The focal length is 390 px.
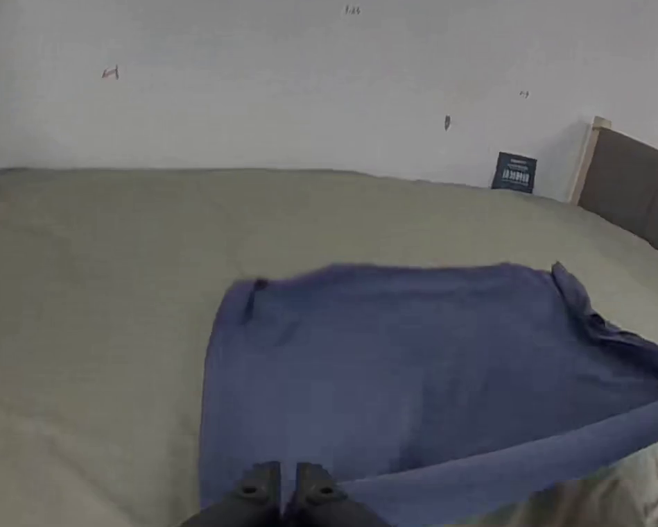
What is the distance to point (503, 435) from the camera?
0.34 meters

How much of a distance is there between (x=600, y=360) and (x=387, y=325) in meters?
0.31

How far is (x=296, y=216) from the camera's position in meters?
0.74

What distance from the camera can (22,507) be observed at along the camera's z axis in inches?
7.65

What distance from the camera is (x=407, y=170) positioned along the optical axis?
1.20m

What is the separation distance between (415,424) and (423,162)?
1.00 m

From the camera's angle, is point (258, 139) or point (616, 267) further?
point (258, 139)

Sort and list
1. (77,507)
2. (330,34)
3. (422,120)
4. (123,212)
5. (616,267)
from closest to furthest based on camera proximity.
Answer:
(77,507) < (123,212) < (616,267) < (330,34) < (422,120)

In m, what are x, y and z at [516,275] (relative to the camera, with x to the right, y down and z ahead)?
(0.293, 0.013, 0.573)

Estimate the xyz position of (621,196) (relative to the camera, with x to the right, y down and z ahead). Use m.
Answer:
(0.962, -0.242, 1.066)

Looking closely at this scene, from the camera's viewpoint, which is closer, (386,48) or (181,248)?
(181,248)

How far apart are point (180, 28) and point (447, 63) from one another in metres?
0.75

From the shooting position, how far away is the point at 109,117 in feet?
3.07

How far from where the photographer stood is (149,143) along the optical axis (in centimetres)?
99.7

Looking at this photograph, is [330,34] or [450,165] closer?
[330,34]

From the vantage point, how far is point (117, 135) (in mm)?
962

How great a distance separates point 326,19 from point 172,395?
1.00 metres

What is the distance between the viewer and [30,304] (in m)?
0.39

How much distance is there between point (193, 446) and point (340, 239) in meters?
0.45

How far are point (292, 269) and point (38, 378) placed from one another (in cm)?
35.6

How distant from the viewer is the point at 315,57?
0.99m

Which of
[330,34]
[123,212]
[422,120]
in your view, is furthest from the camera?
[422,120]

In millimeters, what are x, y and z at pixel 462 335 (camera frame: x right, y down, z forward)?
(162, 84, 454)
